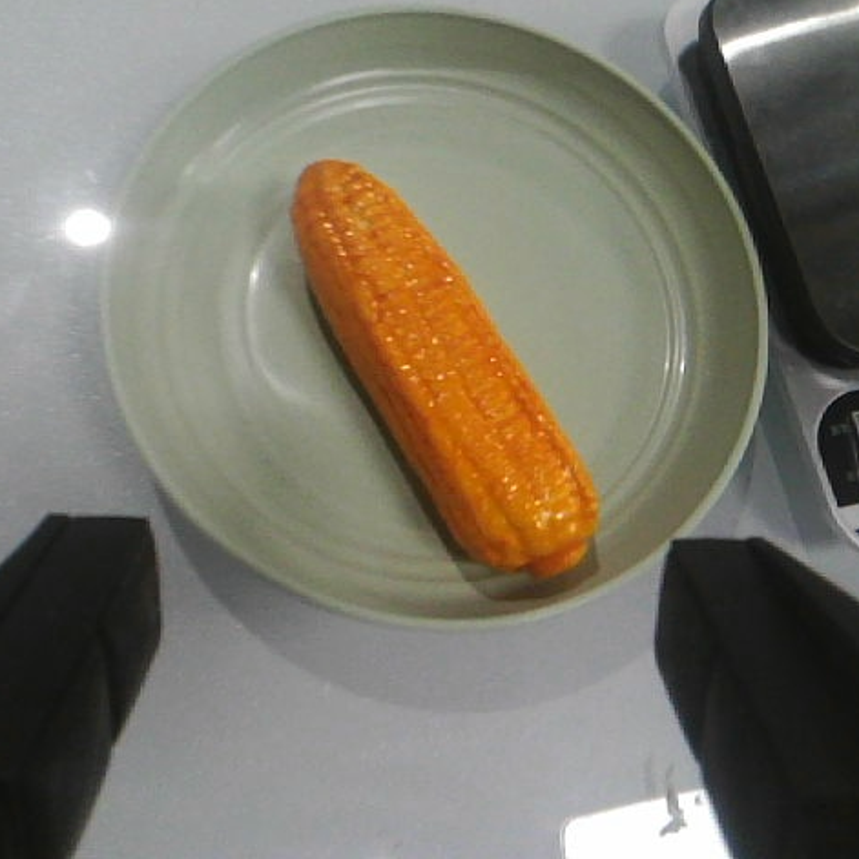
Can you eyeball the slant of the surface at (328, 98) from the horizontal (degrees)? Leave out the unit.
28

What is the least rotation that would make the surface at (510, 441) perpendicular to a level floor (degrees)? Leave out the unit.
81

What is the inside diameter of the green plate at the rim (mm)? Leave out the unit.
191

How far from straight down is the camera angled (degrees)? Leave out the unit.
18

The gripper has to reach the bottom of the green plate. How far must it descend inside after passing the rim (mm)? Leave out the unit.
23

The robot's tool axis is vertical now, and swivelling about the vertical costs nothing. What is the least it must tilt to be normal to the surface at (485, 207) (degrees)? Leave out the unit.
3

